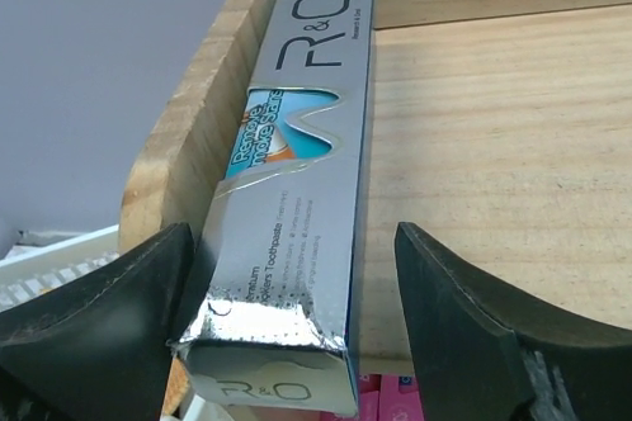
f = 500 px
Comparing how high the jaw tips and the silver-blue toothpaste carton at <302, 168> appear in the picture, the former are lower.
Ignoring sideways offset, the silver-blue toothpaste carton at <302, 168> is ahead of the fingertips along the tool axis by 1.7 centimeters.
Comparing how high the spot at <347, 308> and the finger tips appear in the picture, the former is lower.
